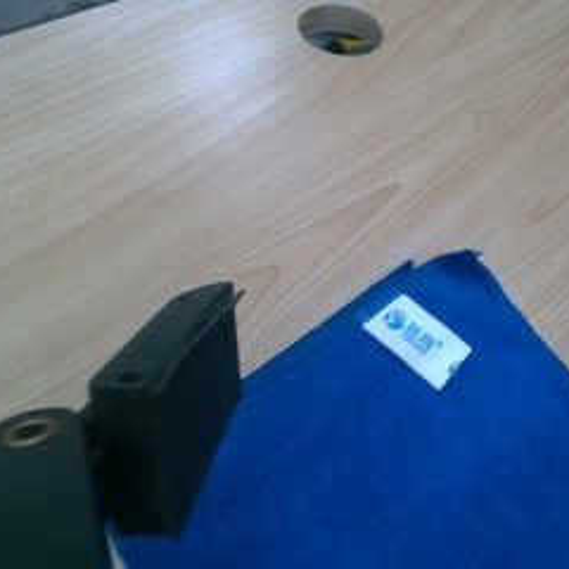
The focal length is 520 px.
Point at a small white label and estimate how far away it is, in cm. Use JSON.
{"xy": [411, 333], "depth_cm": 19.3}
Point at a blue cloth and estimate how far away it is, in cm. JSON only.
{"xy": [380, 472], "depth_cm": 16.6}
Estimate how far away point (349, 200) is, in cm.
22.8
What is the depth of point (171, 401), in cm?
6.8
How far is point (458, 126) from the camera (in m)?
0.27
